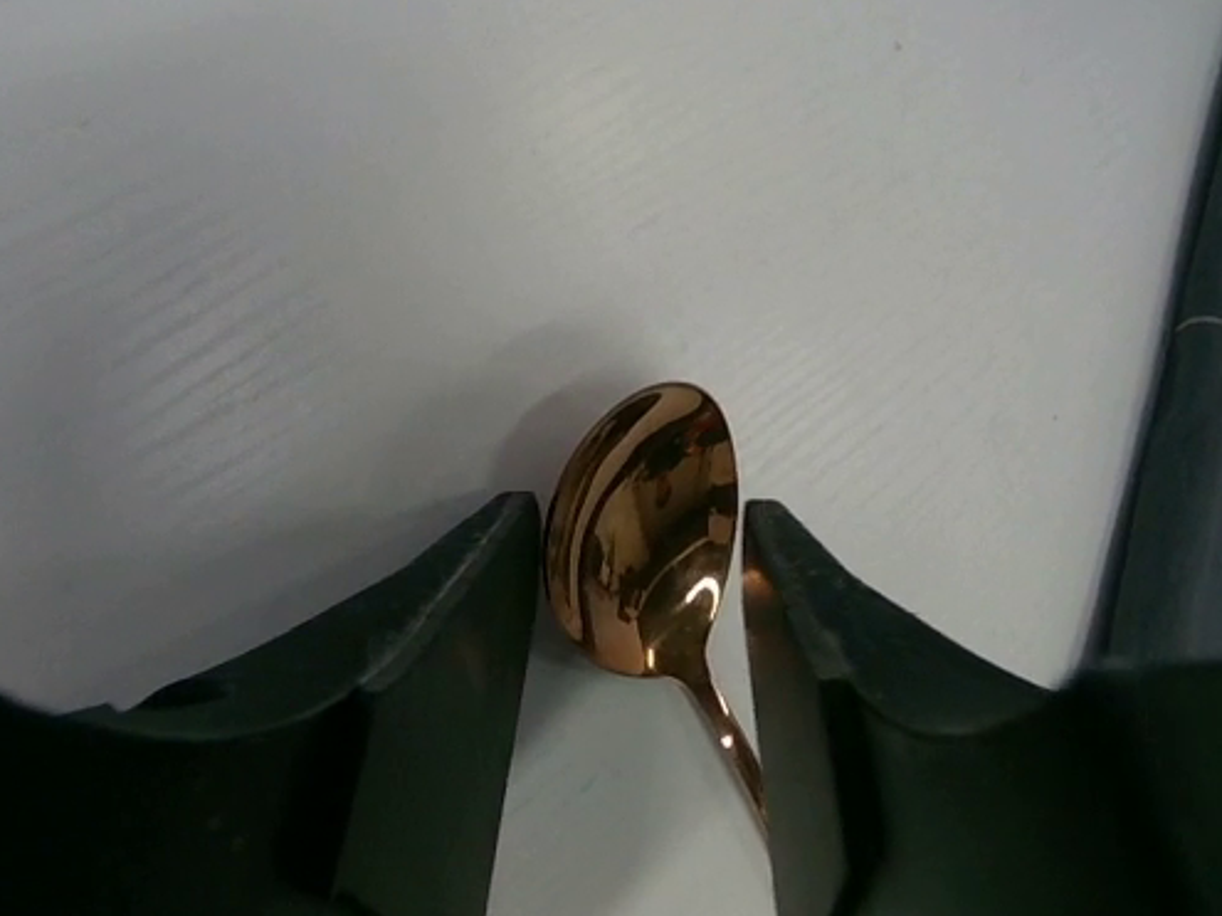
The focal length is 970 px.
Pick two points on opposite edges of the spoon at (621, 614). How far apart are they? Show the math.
Real span ≈ 2.4 cm
Edge pixels: (559, 620), (716, 607)
Span in the image = √((716 - 559)² + (620 - 607)²) = 158 px
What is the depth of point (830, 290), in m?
0.18
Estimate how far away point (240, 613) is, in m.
0.12
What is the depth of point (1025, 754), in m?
0.04
